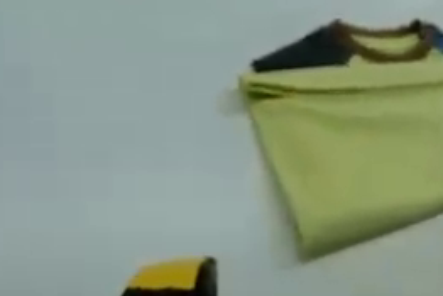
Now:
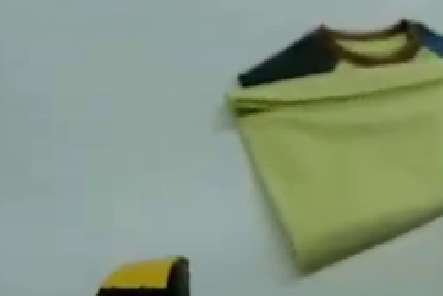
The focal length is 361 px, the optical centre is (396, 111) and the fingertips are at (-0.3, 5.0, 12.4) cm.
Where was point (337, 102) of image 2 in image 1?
[349, 94]
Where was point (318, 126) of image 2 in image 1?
[330, 116]
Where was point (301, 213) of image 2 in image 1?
[309, 201]
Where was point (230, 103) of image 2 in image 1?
[244, 87]
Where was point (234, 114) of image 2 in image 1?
[246, 98]
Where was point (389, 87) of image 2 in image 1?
[401, 83]
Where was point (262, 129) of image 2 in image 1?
[274, 115]
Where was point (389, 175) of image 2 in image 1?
[397, 168]
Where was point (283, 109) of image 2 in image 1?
[296, 96]
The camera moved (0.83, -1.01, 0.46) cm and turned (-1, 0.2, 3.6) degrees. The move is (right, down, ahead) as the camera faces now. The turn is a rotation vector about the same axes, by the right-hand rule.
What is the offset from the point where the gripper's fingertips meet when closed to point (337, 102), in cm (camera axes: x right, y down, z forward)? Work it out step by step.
Same point in image 1: (349, 94)
Lens distortion: small
With the camera's turn undone = (349, 94) rotated by (1, -0.2, -3.6) degrees = (347, 91)
Disparity in y = 91 - 102 = -11 px
Pixels from centre = 91 - 111 = -20 px
Depth = (focal length * move down - pixels from centre * move ahead) / disparity = (361 * (-1.01) - (-20) * 0.46) / (-11) = (-364.61 - (-9.2)) / (-11) = -355.41 / (-11) = 32.3 cm
Right of the camera = (x - centre x) * depth / focal length = (337 - 396) * 32.3 / 361 = -5.3 cm
Down from the camera = (y - centre y) * depth / focal length = (102 - 111) * 32.3 / 361 = -0.8 cm
Offset = (right, down, depth) - fingertips = (-5.3, -0.8, 32.3) - (-0.3, 5.0, 12.4) = (-5.0, -5.8, 19.9) cm
Is that point where the fingertips would close? no
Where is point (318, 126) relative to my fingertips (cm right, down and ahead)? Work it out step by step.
Same point in image 1: (330, 116)
Lens distortion: small
With the camera's turn undone = (330, 116) rotated by (1, -0.2, -3.6) degrees = (329, 114)
Disparity in y = 114 - 126 = -12 px
Pixels from centre = 114 - 111 = 3 px
Depth = (focal length * move down - pixels from centre * move ahead) / disparity = (361 * (-1.01) - 3 * 0.46) / (-12) = (-364.61 - 1.38) / (-12) = -365.99 / (-12) = 30.5 cm
Right of the camera = (x - centre x) * depth / focal length = (318 - 396) * 30.5 / 361 = -6.6 cm
Down from the camera = (y - centre y) * depth / focal length = (126 - 111) * 30.5 / 361 = 1.3 cm
Offset = (right, down, depth) - fingertips = (-6.6, 1.3, 30.5) - (-0.3, 5.0, 12.4) = (-6.3, -3.7, 18.1) cm
Is that point where the fingertips would close? no
